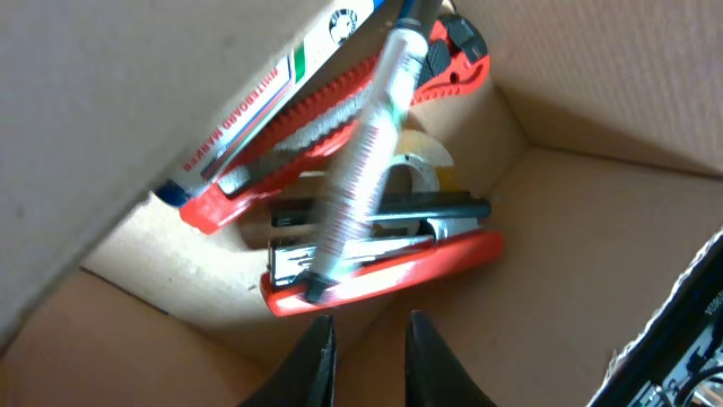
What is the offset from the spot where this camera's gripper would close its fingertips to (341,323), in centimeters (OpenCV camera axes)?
(-1.0, 2.8, 9.3)

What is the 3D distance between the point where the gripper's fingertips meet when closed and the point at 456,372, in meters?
0.036

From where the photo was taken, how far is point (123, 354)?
0.116 metres

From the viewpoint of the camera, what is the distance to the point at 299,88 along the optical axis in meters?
0.144

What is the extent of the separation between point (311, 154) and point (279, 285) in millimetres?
52

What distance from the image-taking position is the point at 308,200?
13.0cm

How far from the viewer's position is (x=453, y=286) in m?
0.178

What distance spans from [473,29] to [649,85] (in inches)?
2.84

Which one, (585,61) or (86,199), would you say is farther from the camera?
(585,61)

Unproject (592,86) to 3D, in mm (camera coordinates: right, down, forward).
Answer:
(88, -45, 141)

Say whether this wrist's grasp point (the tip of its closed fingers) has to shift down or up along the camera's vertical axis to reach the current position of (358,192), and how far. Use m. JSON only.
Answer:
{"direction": "up", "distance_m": 0.037}

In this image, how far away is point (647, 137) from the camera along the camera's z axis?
0.460 ft

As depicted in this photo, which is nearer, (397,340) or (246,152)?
(246,152)

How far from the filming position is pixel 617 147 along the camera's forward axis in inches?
6.16

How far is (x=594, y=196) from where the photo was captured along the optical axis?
16.0cm

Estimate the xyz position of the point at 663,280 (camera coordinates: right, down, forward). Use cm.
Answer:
(10.2, 2.6, 12.3)

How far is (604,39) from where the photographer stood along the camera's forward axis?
0.398 feet

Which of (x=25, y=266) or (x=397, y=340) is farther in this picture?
(x=397, y=340)

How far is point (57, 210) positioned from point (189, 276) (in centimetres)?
10.8

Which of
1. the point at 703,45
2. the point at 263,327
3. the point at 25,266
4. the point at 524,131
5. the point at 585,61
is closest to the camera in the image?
the point at 25,266

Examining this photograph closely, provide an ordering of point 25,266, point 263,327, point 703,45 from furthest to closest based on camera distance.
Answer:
point 263,327, point 703,45, point 25,266

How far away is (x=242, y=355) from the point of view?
0.169 meters

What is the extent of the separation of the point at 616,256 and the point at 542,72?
0.080m

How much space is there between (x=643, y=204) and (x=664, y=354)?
28.7 cm

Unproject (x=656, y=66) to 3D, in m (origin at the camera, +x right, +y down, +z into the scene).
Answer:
(0.093, -0.044, 0.116)

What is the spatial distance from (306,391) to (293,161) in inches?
3.85

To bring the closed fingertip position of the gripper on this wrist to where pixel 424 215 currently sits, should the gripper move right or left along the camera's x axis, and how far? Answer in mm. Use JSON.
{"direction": "right", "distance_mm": 24}
